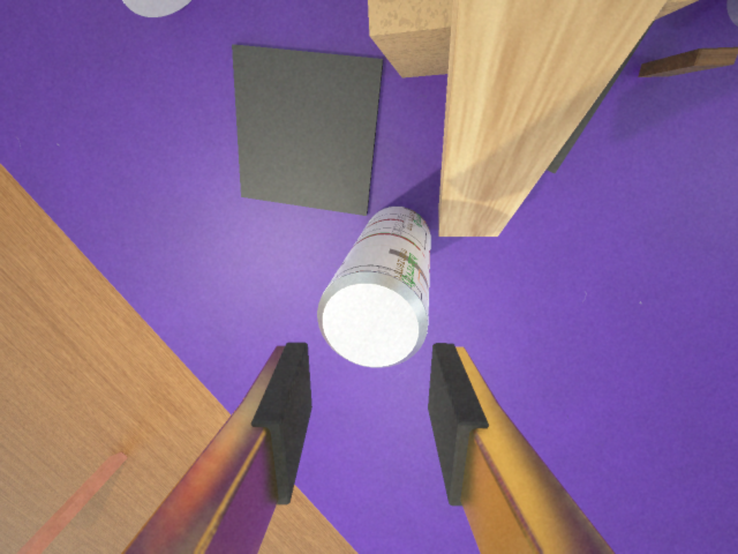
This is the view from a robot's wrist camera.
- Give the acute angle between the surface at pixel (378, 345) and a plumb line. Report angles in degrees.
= 90
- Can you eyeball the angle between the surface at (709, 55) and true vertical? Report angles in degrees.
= 89
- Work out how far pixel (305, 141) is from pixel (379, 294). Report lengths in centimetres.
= 16
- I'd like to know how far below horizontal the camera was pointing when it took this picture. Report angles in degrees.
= 63
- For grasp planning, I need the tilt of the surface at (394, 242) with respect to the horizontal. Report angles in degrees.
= 90
